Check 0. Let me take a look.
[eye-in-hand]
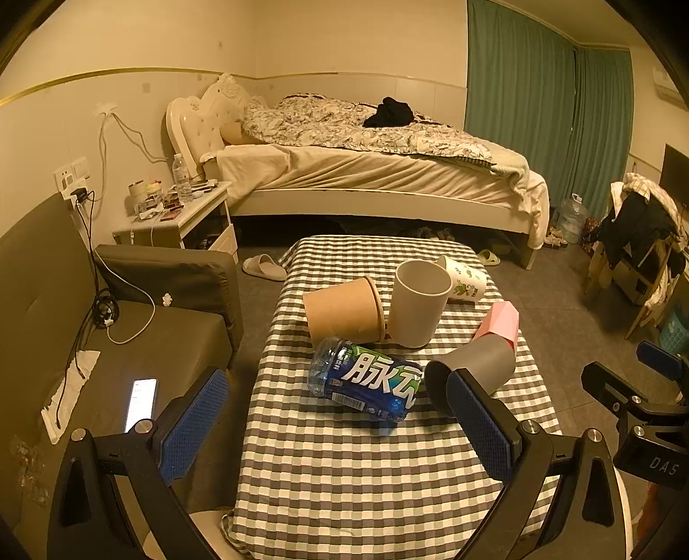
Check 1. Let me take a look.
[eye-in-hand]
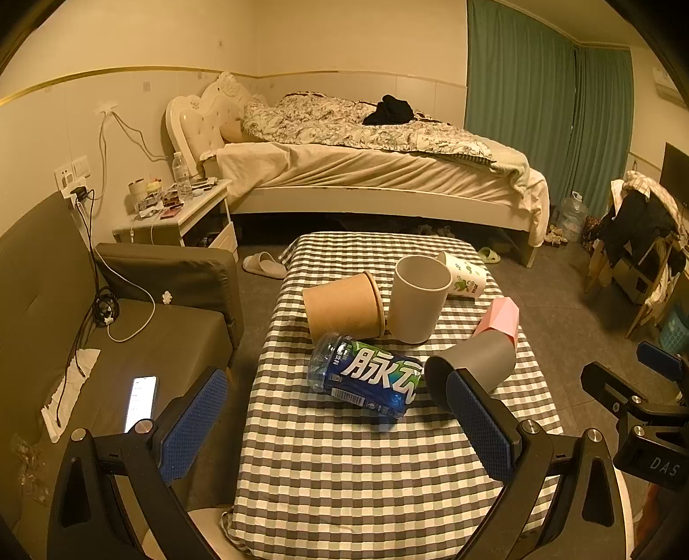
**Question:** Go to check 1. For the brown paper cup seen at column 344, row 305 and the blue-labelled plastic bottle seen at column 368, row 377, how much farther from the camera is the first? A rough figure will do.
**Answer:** 7 centimeters

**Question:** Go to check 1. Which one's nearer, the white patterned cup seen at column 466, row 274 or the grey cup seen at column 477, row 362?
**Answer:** the grey cup

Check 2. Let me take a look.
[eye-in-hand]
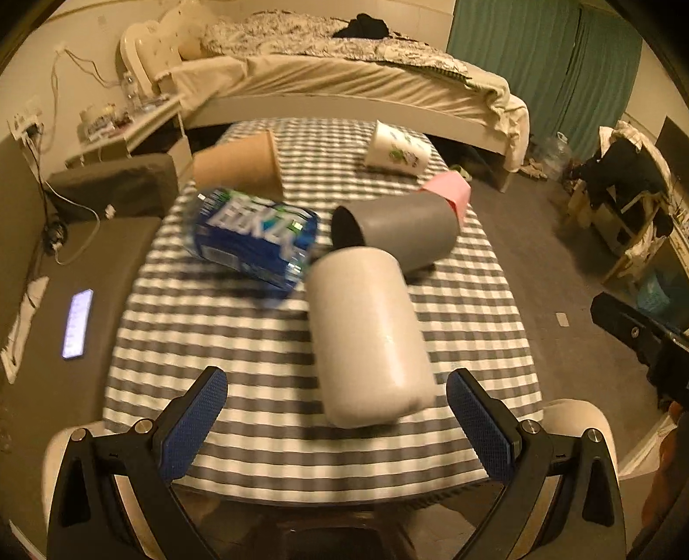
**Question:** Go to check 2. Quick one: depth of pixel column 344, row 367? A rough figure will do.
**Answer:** 13 centimeters

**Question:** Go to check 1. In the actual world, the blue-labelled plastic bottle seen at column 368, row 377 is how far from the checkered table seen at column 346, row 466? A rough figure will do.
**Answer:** 10 centimeters

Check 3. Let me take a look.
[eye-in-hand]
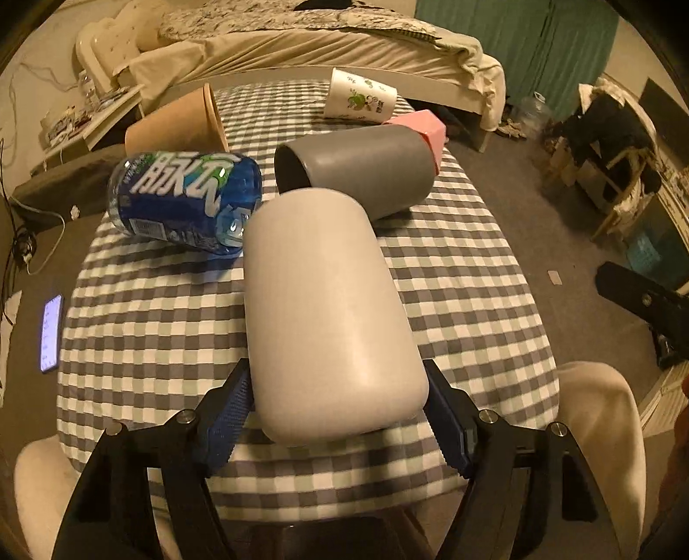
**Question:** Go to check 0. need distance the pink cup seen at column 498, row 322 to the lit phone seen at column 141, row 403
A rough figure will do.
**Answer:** 69 centimeters

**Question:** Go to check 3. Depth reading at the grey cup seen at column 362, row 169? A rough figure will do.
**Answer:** 15 centimeters

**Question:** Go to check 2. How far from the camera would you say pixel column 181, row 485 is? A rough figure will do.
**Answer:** 12 centimeters

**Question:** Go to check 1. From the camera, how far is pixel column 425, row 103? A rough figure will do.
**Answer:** 216 centimeters

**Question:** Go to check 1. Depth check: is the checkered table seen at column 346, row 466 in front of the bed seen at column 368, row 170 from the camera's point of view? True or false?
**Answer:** true

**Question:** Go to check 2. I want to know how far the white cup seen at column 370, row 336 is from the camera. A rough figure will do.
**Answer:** 14 centimeters

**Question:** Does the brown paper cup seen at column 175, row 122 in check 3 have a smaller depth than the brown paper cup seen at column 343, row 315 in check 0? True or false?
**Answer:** true

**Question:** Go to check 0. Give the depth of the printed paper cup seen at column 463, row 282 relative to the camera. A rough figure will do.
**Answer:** 39 centimeters

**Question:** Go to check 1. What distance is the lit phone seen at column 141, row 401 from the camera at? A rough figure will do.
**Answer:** 42 centimeters

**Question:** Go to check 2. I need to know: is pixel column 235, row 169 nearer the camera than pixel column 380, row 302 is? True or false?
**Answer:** false

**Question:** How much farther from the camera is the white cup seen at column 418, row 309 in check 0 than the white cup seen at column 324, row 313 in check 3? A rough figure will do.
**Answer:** 21 centimeters

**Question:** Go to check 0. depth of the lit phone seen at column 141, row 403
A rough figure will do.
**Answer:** 42 centimeters

